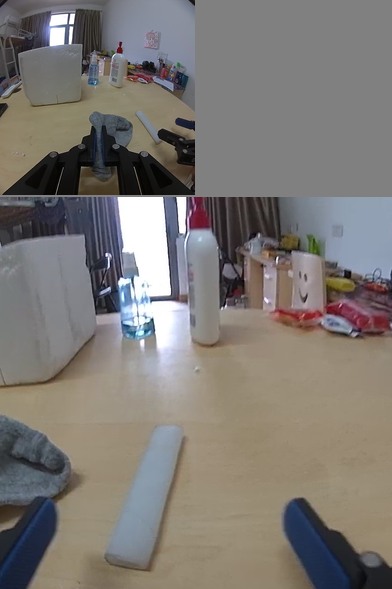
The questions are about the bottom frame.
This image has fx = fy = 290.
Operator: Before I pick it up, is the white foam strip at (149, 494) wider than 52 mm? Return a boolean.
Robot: false
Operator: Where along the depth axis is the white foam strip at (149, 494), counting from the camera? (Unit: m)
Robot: 0.162
